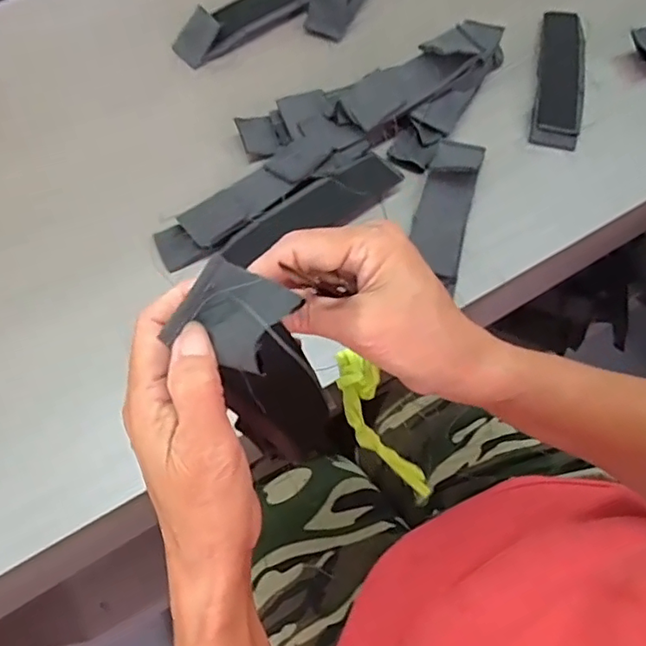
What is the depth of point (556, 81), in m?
0.60
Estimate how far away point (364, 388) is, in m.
0.35
